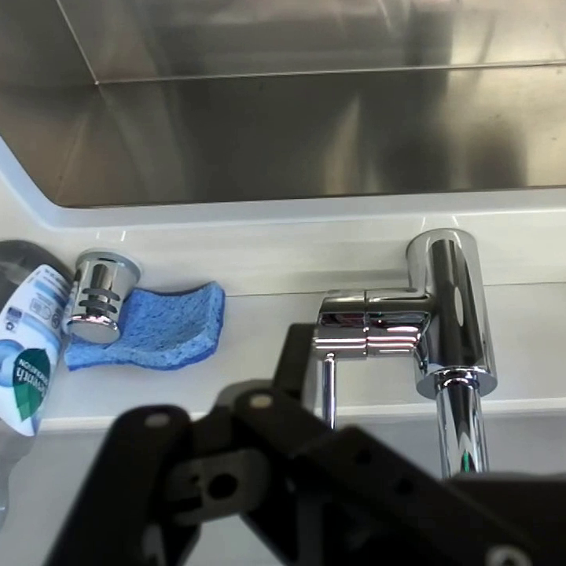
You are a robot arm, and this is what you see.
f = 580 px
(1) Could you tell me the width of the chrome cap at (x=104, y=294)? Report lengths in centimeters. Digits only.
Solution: 3
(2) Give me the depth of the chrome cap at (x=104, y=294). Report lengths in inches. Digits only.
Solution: 16
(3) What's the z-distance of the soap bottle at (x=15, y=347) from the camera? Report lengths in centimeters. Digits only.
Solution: 37
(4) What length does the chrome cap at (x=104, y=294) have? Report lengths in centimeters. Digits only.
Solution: 7
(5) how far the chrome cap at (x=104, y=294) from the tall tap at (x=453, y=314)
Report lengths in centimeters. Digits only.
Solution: 24
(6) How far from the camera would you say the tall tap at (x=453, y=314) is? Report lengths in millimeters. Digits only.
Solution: 376
